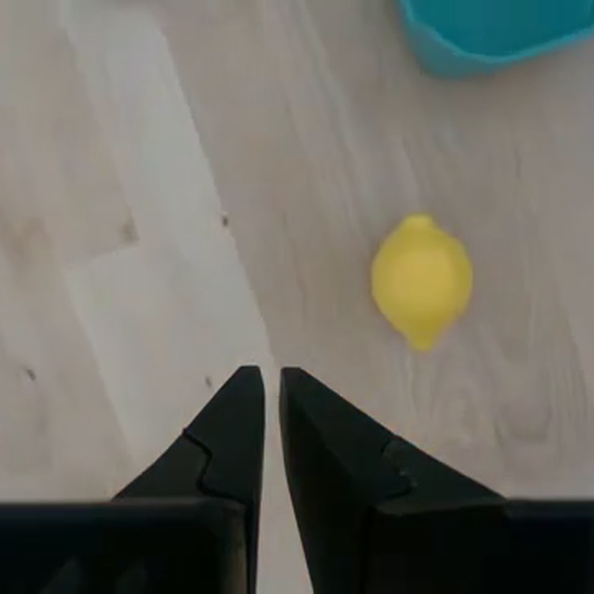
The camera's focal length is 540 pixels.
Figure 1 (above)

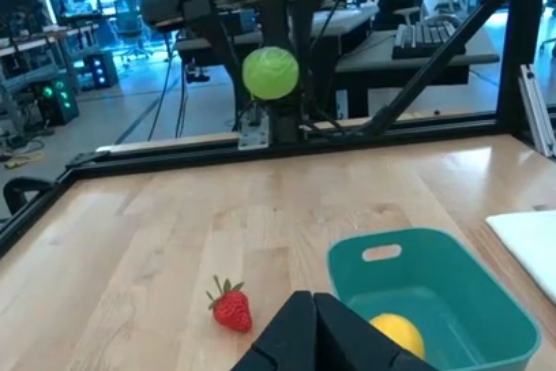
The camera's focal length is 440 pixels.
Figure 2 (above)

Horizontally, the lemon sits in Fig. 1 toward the right.
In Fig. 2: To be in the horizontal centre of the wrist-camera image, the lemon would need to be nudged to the left.
